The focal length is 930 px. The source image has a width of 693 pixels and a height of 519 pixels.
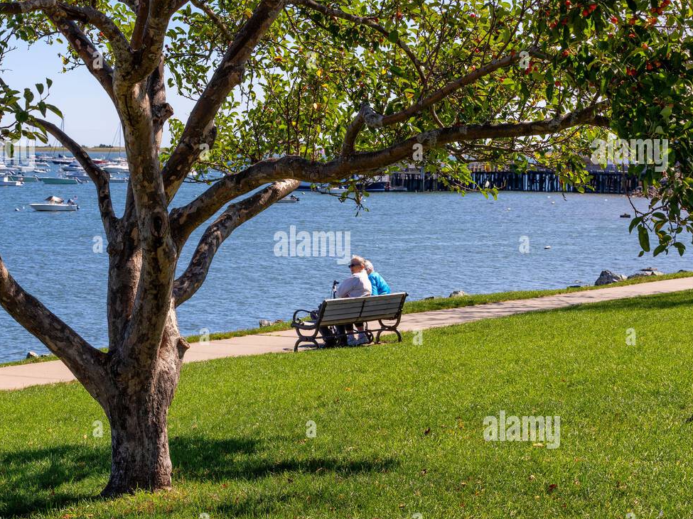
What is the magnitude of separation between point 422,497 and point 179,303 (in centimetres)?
251

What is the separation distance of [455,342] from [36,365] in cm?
677

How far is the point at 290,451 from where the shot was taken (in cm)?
825

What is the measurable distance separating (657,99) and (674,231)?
732 millimetres

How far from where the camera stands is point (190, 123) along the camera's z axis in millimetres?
7058

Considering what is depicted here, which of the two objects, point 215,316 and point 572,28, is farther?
point 215,316

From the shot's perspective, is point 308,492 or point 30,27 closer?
point 308,492

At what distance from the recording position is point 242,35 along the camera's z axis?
705 centimetres

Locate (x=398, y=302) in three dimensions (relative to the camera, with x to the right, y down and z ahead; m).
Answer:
(0.85, 0.70, 15.40)

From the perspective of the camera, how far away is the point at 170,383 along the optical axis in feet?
23.1

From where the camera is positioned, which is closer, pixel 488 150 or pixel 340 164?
pixel 340 164

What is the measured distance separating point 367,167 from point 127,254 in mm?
2154

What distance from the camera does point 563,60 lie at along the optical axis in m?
5.85

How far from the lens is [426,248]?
193 ft

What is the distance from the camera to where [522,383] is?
10.7 meters

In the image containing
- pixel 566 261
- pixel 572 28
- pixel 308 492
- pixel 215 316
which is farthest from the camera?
pixel 566 261

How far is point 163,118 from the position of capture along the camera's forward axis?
7351mm

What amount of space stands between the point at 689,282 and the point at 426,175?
1535cm

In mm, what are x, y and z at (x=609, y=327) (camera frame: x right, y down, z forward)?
(4240, 1103, 15187)

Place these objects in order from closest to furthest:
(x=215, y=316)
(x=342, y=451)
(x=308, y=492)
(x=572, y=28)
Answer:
(x=572, y=28), (x=308, y=492), (x=342, y=451), (x=215, y=316)

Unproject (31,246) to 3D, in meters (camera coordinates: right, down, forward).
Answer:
(-21.68, -0.94, 63.46)

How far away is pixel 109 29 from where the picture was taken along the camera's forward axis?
20.1ft

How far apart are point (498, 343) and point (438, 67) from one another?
22.4 feet
